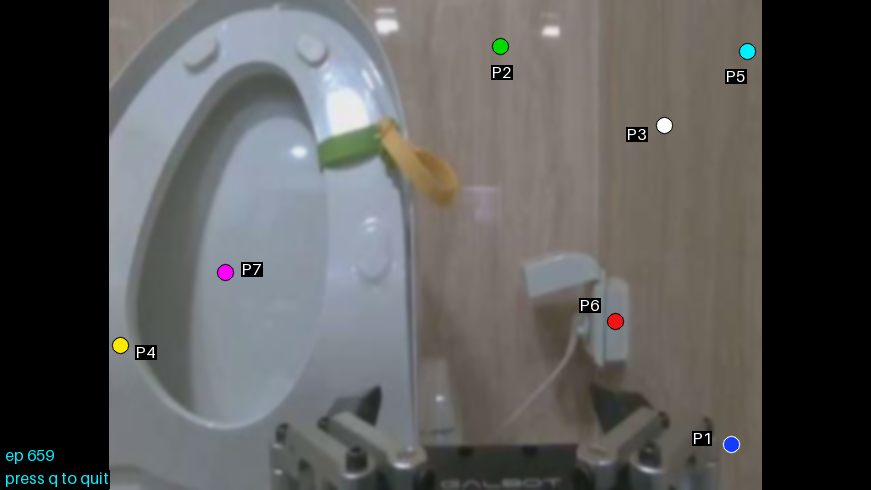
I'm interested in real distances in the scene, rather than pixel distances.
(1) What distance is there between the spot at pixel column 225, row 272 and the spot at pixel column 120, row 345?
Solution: 11.2 cm
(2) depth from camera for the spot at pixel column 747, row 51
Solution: 37.2 cm
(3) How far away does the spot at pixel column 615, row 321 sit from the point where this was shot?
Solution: 62.2 cm
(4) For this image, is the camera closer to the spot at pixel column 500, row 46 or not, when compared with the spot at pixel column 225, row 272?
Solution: no
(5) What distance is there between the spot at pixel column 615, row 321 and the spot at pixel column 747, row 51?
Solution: 32.9 cm
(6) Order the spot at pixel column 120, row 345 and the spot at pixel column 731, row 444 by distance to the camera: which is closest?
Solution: the spot at pixel column 731, row 444
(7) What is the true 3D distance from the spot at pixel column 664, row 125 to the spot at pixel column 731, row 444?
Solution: 29.5 cm
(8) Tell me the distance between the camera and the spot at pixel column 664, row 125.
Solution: 53.0 cm
